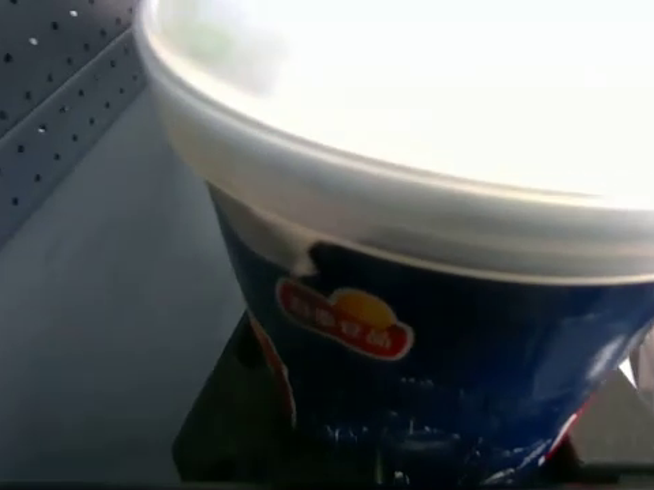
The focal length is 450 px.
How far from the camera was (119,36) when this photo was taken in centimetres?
40.0

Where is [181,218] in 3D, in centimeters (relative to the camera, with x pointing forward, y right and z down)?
(30.1, -9.4, -1.7)

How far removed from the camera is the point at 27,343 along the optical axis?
0.783ft

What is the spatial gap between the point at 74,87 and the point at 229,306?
0.747 ft

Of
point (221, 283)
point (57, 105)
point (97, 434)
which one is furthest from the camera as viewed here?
point (57, 105)

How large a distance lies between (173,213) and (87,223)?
0.054m

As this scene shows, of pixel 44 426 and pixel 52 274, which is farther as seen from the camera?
pixel 52 274

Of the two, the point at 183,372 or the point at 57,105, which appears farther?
the point at 57,105

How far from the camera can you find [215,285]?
261mm

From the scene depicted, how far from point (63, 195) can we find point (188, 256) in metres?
0.115

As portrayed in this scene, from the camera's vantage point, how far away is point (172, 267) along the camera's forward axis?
0.889 feet

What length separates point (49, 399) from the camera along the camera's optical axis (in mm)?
218

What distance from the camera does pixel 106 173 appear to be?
33.8 cm

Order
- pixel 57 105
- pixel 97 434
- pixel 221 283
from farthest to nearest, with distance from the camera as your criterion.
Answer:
pixel 57 105
pixel 221 283
pixel 97 434

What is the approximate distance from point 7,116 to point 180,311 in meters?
0.173

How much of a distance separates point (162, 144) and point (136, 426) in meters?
0.225

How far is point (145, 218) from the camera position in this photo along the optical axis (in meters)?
0.302

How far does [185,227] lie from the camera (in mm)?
294

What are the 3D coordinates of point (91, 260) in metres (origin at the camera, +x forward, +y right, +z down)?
(0.278, -0.139, 0.010)

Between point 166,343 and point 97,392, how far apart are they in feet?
0.120

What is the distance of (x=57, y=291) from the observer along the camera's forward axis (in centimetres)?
26.2

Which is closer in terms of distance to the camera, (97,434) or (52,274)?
(97,434)

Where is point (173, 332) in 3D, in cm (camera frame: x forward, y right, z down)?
(23.9, -7.9, 4.6)
